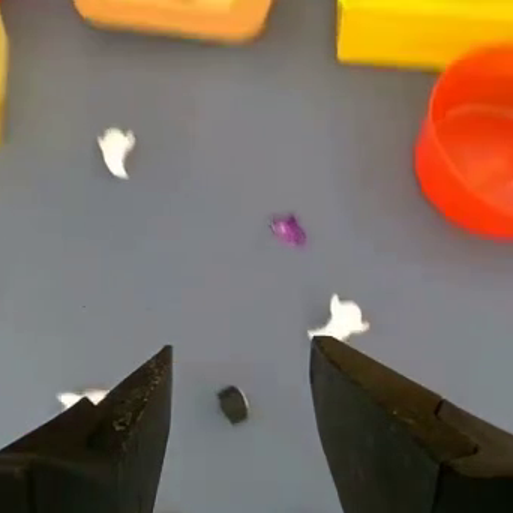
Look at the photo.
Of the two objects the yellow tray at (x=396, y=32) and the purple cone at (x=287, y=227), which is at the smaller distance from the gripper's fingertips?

purple cone

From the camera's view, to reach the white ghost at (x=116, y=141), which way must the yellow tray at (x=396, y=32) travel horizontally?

left

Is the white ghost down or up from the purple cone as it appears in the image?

up

